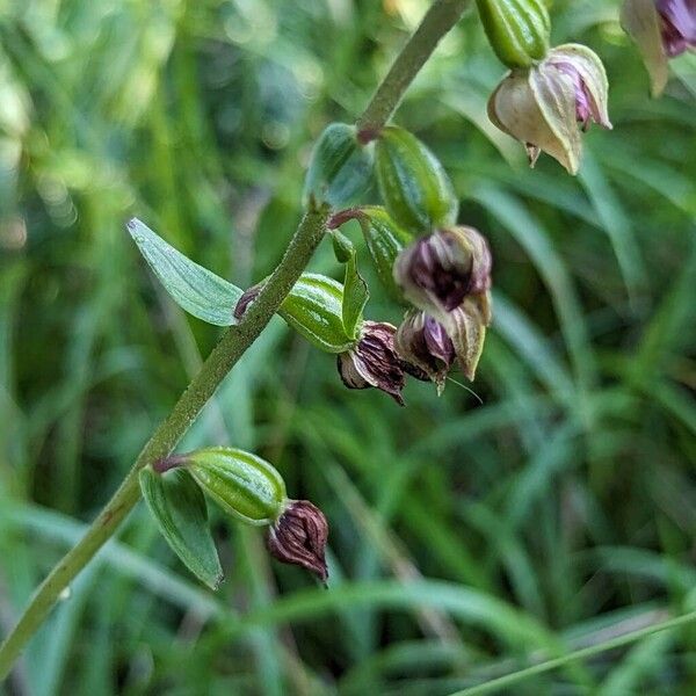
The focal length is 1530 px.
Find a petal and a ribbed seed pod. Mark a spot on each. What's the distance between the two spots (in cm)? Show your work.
Petal: at (558, 115), depth ≈ 14.7 cm
Ribbed seed pod: at (237, 483), depth ≈ 16.1 cm
Gap in the image plane ≈ 4.9 cm
Depth gap = 16.1 - 14.7 = 1.4 cm
Distance = sqrt(gap in the image plane^2 + depth gap^2) = sqrt(4.9^2 + 1.4^2) = 5.1 cm
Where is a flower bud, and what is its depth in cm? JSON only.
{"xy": [553, 103], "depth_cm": 14.6}
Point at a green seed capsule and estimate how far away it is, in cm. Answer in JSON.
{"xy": [413, 182], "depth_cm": 13.9}
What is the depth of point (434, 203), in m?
0.139
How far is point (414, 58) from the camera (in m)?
0.138
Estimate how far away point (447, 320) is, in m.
0.140
